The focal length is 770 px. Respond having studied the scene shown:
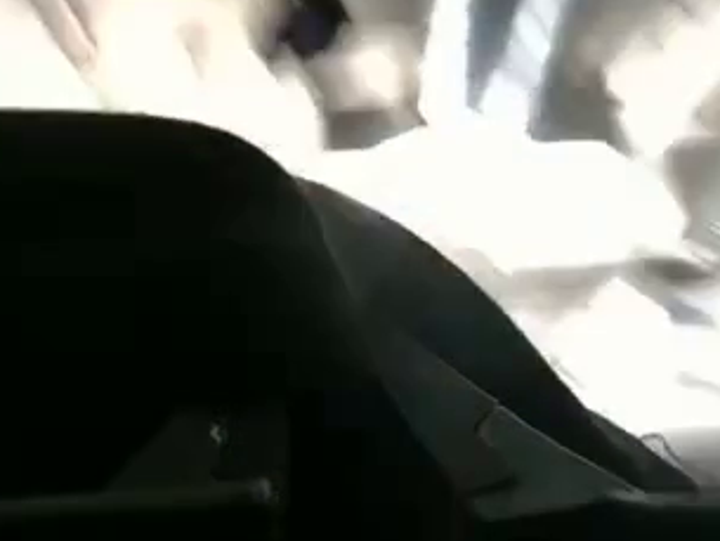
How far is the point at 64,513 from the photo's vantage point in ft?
0.116

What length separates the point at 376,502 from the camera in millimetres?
83

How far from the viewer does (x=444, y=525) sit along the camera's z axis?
6.5 cm

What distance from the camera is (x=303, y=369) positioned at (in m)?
0.089

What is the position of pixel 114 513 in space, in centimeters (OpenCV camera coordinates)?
(-1.2, 1.1, 3.6)

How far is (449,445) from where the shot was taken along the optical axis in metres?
0.071

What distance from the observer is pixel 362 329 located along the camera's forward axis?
9.8 cm

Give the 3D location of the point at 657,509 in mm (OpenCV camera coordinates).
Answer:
(14, 11, 40)

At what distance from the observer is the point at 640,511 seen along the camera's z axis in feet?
0.133

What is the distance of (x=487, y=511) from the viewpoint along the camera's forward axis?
2.34 inches

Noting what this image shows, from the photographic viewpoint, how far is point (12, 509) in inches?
1.39
